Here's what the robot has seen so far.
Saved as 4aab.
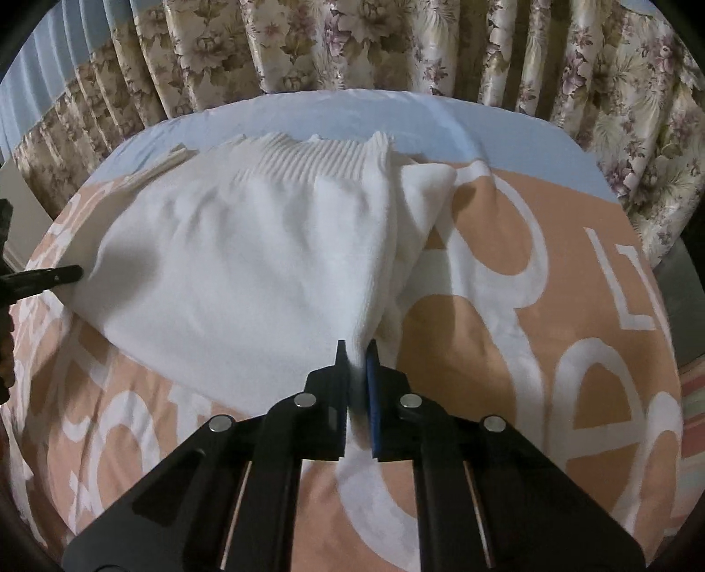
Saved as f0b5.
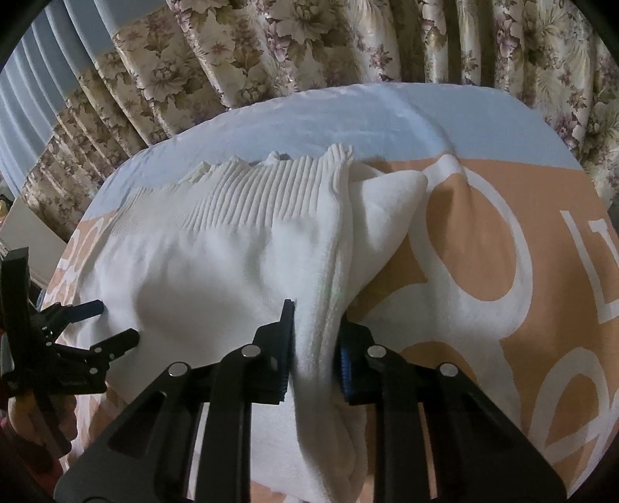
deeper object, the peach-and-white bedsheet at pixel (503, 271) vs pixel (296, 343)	The peach-and-white bedsheet at pixel (503, 271).
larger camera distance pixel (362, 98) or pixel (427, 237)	Pixel (362, 98).
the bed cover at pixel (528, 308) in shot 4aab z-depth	0.154 metres.
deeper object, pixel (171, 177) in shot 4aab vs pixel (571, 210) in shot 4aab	Pixel (171, 177) in shot 4aab.
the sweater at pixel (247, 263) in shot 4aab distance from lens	0.171 metres.
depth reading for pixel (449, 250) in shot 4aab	0.184 metres.
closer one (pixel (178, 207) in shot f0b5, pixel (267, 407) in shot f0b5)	Pixel (267, 407) in shot f0b5.
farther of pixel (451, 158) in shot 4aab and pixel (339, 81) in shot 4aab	Pixel (339, 81) in shot 4aab.
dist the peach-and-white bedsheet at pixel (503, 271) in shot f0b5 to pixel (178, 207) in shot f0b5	0.298 metres.
